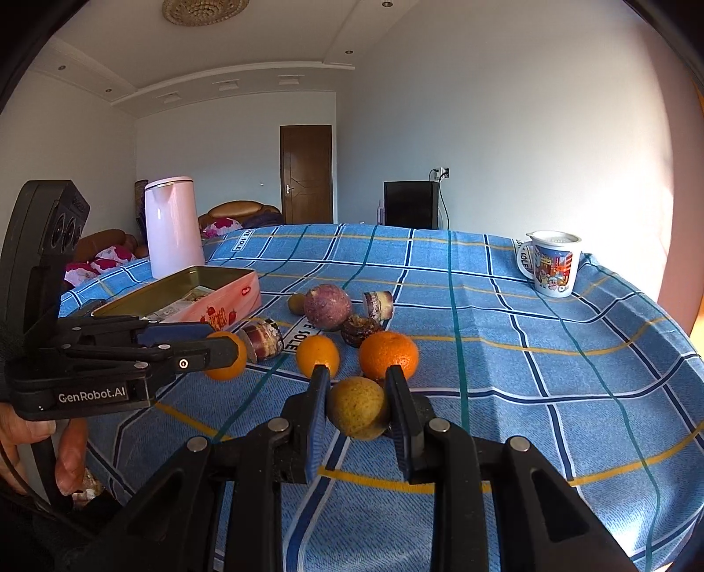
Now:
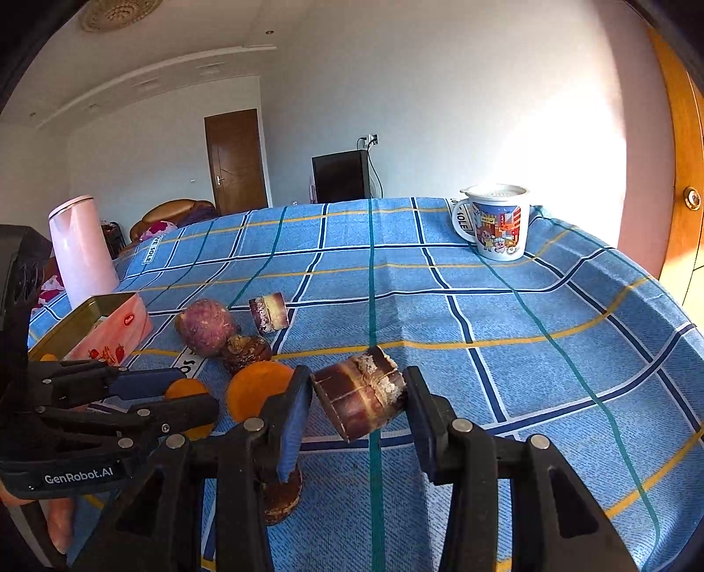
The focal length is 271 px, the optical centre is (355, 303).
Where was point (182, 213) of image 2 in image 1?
[248, 214]
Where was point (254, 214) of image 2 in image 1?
[347, 227]
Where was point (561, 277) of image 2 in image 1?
[598, 313]
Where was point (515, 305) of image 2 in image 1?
[560, 329]
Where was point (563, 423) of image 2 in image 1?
[587, 404]
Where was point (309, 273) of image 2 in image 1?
[400, 284]
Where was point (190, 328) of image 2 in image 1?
[319, 303]
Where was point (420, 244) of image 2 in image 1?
[489, 275]
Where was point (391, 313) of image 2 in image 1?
[469, 319]
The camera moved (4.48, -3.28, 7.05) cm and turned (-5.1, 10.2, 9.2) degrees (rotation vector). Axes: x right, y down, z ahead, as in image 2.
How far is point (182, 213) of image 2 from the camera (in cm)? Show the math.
In image 1: (248, 214)
Lens distortion: too large to triangulate
Depth ≈ 300.1 cm
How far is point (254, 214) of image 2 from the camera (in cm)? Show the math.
In image 1: (347, 227)
Lens distortion: too large to triangulate
Depth ≈ 46.5 cm
